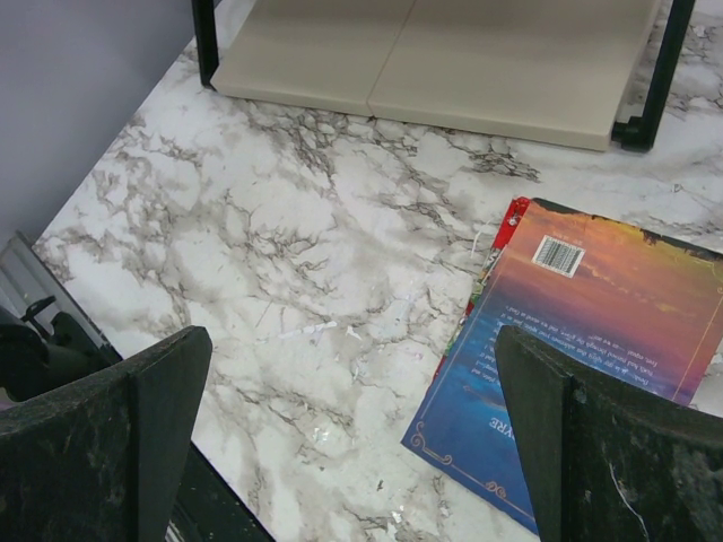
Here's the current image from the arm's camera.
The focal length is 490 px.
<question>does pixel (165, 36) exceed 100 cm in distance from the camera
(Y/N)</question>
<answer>N.</answer>
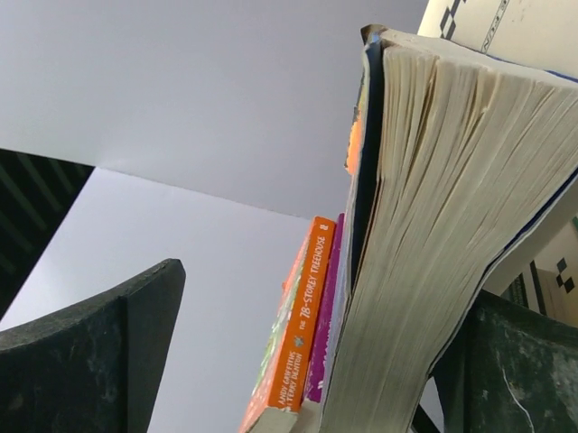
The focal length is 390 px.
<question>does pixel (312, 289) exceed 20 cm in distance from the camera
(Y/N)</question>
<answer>Y.</answer>
